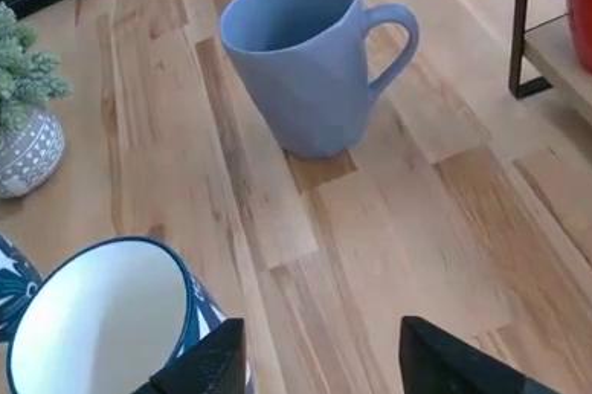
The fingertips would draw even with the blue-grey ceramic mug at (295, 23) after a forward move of 28 centimetres.
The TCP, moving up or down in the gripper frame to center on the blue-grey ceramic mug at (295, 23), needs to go 9 centimetres up.
